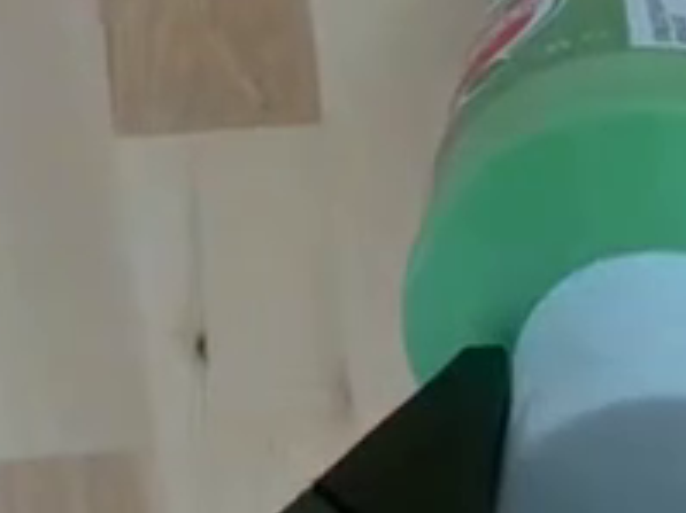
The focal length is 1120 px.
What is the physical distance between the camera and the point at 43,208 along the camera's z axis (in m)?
0.267

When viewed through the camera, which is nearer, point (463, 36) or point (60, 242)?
point (463, 36)

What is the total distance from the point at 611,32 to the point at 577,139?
23mm

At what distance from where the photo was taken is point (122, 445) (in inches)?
10.93

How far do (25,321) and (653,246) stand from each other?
0.202 meters

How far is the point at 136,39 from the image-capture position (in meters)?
0.254

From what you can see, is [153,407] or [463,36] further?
[153,407]

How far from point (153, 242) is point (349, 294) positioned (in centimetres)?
4.6

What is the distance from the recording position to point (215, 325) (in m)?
0.266

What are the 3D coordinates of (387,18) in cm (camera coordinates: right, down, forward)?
(1.0, -5.1, 24.2)

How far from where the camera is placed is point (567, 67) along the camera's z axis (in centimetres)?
11.3

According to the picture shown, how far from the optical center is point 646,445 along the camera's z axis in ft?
0.268

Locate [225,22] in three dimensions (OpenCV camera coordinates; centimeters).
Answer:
(-2.4, -5.1, 24.9)

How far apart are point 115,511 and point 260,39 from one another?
0.387 feet

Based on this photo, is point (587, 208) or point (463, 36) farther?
point (463, 36)

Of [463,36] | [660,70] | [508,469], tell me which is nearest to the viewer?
[508,469]

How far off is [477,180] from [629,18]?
0.032 m

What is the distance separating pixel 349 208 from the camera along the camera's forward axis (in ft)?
0.832

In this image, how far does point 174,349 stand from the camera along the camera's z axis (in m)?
0.269

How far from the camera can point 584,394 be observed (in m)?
0.083

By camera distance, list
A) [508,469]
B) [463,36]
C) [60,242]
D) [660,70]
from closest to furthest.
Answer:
[508,469]
[660,70]
[463,36]
[60,242]

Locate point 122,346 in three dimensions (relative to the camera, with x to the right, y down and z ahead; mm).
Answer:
(-49, 20, 272)
